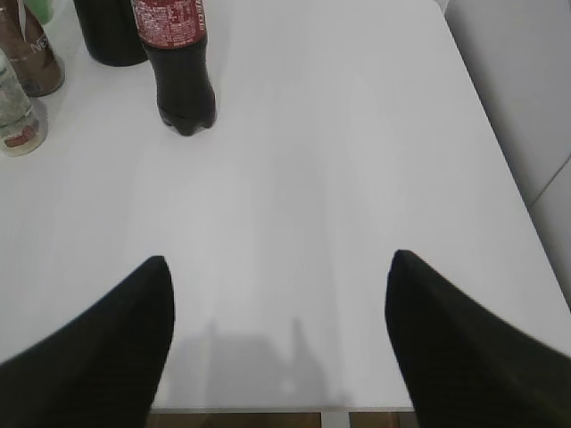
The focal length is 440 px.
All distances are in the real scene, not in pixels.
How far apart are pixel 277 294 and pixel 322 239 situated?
69 mm

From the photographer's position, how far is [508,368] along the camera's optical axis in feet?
0.222

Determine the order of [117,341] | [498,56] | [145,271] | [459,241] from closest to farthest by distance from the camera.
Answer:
[117,341]
[145,271]
[459,241]
[498,56]

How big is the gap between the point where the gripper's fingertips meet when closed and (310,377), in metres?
0.253

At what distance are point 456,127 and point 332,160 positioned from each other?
0.153 m

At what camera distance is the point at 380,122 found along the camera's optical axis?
1.643ft

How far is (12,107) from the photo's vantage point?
0.419 m

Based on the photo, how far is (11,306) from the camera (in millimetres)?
369

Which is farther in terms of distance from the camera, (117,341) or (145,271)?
(145,271)

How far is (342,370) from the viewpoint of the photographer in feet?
1.143

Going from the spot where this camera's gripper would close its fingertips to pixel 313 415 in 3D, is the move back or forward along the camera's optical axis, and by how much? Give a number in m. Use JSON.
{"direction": "forward", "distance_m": 0.211}

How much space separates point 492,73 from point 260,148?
0.317 m

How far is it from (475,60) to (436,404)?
0.603 metres

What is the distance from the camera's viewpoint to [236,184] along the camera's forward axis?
1.466 ft

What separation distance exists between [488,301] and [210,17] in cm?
49.1

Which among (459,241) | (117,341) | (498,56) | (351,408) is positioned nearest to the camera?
(117,341)

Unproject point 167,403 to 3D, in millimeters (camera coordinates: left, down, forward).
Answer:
(91, 155, 332)

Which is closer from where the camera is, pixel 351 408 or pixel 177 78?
pixel 351 408

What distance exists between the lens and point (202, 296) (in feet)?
1.242

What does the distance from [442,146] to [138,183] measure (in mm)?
326

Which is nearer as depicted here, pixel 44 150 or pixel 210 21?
pixel 44 150

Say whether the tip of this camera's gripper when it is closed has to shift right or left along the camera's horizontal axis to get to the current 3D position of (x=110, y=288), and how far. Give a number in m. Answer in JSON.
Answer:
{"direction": "left", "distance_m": 0.152}

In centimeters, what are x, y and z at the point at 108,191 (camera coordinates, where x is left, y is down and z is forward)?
(17.8, -0.6, 43.7)

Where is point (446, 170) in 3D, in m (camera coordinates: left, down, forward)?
(-0.168, -0.029, 0.464)

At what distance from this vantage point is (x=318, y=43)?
0.579 m

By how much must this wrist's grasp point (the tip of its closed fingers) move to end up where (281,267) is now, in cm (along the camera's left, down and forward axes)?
(0.4, 3.7, 27.5)

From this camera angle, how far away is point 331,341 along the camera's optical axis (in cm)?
36.1
